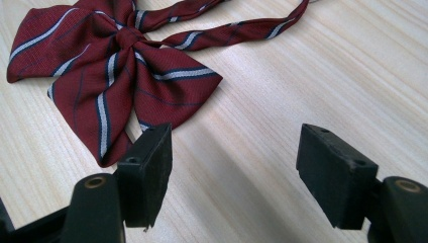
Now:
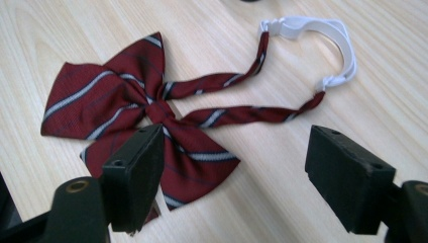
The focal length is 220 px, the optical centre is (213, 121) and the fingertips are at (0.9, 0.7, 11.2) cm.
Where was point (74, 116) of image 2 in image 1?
[39, 55]
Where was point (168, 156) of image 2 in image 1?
[143, 82]
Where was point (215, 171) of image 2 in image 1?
[195, 91]
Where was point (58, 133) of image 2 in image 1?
[23, 72]
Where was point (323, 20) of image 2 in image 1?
out of view
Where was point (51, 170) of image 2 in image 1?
[20, 116]
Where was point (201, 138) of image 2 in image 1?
[176, 55]
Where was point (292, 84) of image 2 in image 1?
[273, 3]
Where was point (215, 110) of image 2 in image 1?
[191, 32]
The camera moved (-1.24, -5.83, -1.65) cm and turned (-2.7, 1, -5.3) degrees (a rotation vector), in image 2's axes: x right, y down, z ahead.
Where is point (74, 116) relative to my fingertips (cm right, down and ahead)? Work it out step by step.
In image 1: (39, 55)
Lens distortion: small
Corrected for the turn = (39, 55) rotated by (2.7, -1, 5.3) degrees = (37, 26)
Parallax in y = 26 − 116 = -90 px
Pixels from centre = 26 − 121 = -95 px
Depth = (focal length × move down − pixels from centre × move ahead) / parallax = (220 × (-5.83) − (-95) × (-1.65)) / (-90) = (-1282.6 − 156.75) / (-90) = -1439.35 / (-90) = 16.0 cm
Right of the camera = (x − centre x) × depth / focal length = (74 − 213) × 16.0 / 220 = -10.1 cm
Down from the camera = (y − centre y) × depth / focal length = (116 − 121) × 16.0 / 220 = -0.4 cm
From the fingertips = (right, down, depth) − fingertips = (-10.1, -0.4, 16.0) − (0.9, 0.7, 11.2) = (-11.0, -1.1, 4.8) cm
Between the fingers? no
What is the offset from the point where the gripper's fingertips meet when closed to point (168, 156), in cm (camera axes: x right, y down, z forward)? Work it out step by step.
In image 1: (143, 82)
Lens distortion: small
Corrected for the turn = (143, 82) rotated by (2.7, -1, 5.3) degrees = (142, 64)
Parallax in y = 64 − 156 = -92 px
Pixels from centre = 64 − 121 = -57 px
Depth = (focal length × move down − pixels from centre × move ahead) / parallax = (220 × (-5.83) − (-57) × (-1.65)) / (-92) = (-1282.6 − 94.05) / (-92) = -1376.65 / (-92) = 15.0 cm
Right of the camera = (x − centre x) × depth / focal length = (168 − 213) × 15.0 / 220 = -3.1 cm
Down from the camera = (y − centre y) × depth / focal length = (156 − 121) × 15.0 / 220 = 2.4 cm
From the fingertips = (right, down, depth) − fingertips = (-3.1, 2.4, 15.0) − (0.9, 0.7, 11.2) = (-4.0, 1.7, 3.8) cm
Between the fingers? no
